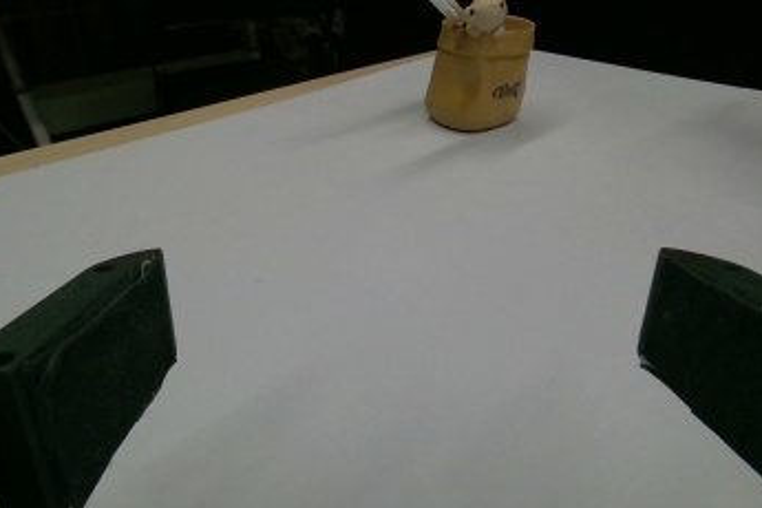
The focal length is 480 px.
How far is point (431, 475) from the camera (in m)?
0.15
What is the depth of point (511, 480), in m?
0.15
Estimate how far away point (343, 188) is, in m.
0.32
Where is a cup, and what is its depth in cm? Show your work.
Pixel: (482, 62)
Opposite edges: (468, 131), (486, 34)
Span in the image = sqrt((486 - 468)**2 + (131 - 34)**2) = 99 px
Physical span ~ 7.3 cm
Depth = focal length * physical span / span in the image = 480 * 7.3 / 99 = 35.4 cm
